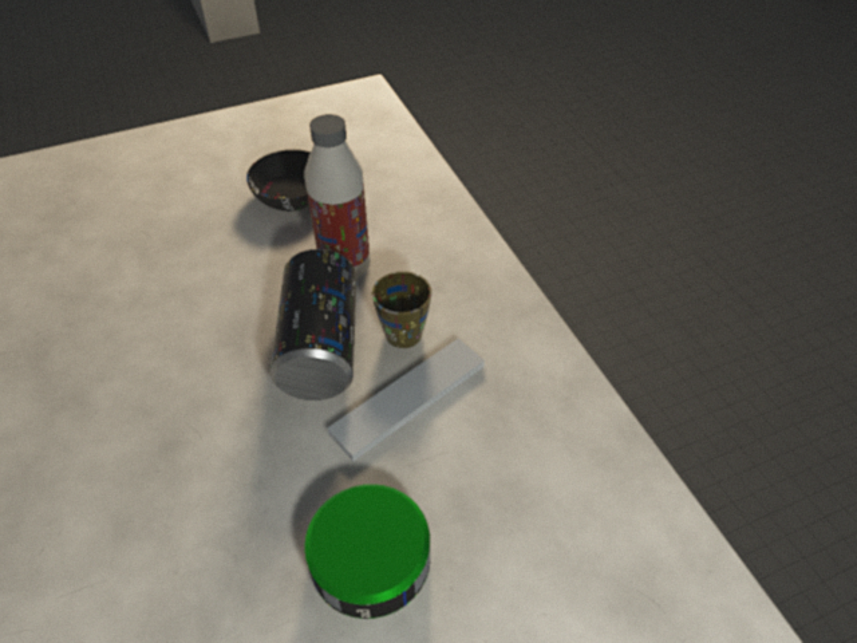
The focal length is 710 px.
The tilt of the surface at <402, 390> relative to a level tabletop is 0°.
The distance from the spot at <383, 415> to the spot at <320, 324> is 8.9 cm.
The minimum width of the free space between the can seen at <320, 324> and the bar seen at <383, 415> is 1.8 cm.
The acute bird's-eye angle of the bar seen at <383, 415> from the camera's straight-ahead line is 49°.
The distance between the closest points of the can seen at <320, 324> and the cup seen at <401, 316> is 1.8 cm.
